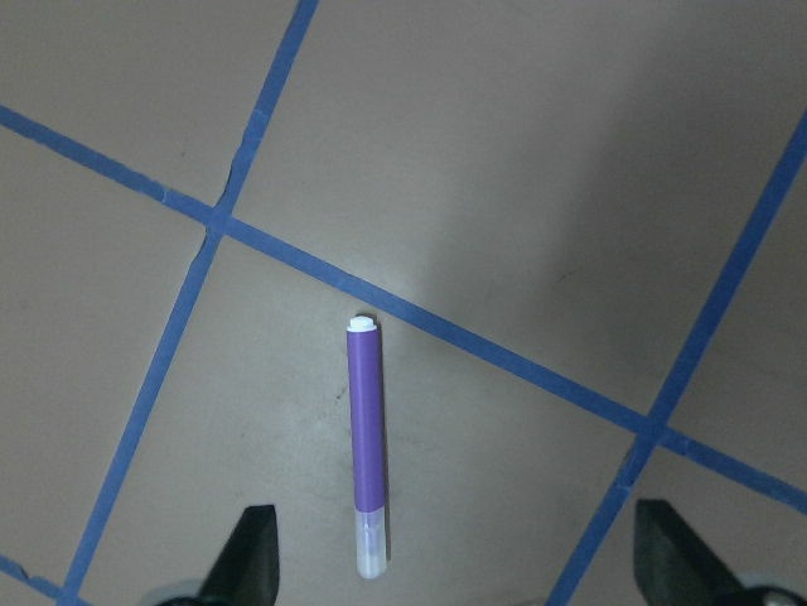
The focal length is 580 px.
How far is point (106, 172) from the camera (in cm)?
30.6
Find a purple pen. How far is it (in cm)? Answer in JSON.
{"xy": [362, 331], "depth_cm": 28.8}
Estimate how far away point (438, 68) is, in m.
0.282
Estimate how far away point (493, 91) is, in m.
0.280
